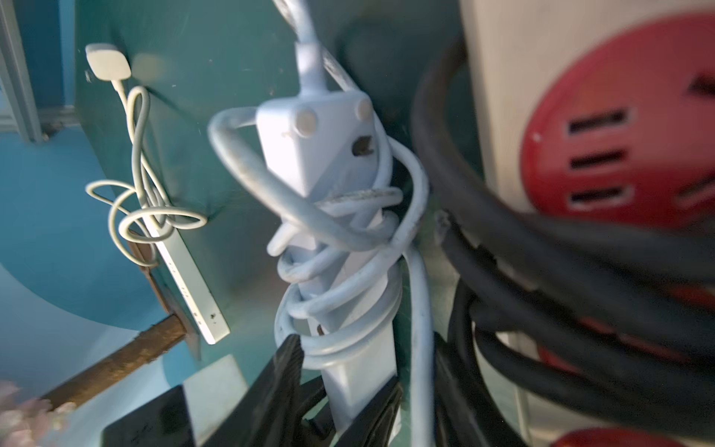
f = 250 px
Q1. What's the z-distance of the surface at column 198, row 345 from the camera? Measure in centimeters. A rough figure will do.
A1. 55 centimeters.

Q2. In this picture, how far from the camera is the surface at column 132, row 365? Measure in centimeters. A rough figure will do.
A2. 51 centimeters.

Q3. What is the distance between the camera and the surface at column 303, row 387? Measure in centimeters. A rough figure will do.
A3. 17 centimeters.

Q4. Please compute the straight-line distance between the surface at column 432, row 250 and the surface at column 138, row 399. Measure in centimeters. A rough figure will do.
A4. 86 centimeters.

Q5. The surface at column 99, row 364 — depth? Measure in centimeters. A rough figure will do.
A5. 49 centimeters.

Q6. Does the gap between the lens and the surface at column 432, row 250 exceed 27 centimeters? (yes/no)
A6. No.

